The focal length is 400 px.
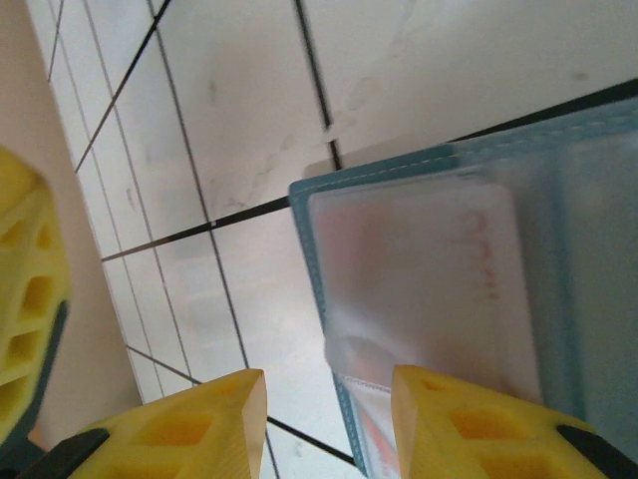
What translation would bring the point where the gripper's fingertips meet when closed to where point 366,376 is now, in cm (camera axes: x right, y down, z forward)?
(1.3, 0.8, 3.3)

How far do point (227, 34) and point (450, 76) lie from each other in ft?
0.310

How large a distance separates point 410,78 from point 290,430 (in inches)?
6.20

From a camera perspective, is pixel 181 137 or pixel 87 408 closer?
pixel 181 137

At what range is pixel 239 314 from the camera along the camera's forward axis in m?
0.193

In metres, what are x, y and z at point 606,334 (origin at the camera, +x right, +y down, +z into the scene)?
(0.053, 0.017, 0.072)

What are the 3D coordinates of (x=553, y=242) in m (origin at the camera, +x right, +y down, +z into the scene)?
(0.045, 0.000, 0.076)

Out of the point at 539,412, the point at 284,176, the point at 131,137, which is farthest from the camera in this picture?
the point at 131,137

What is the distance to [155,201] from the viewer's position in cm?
24.7

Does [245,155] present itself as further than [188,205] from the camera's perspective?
No

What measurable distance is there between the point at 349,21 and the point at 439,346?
0.282 ft

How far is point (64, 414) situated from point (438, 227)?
537mm

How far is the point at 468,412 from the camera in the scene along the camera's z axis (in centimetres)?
7.0

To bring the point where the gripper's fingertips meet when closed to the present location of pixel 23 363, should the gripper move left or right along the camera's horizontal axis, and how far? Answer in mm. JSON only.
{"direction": "left", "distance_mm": 68}

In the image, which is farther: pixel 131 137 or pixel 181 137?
pixel 131 137

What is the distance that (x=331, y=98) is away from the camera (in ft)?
0.366

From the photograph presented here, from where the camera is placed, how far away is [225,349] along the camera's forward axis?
0.218 metres

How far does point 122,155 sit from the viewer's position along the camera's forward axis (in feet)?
0.912

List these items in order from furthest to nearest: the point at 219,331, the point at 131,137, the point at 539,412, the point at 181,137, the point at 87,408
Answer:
the point at 87,408 → the point at 131,137 → the point at 219,331 → the point at 181,137 → the point at 539,412

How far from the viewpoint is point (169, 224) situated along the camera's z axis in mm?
237

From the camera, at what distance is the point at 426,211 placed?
0.094m

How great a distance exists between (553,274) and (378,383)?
0.065 m

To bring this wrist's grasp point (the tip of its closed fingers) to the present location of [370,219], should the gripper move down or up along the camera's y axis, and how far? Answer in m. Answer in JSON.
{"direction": "up", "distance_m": 0.041}

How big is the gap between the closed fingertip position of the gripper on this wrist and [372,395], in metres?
0.039

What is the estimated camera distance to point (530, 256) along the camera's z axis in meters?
0.079

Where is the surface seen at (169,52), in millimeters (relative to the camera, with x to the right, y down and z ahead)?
(-69, -89, 182)
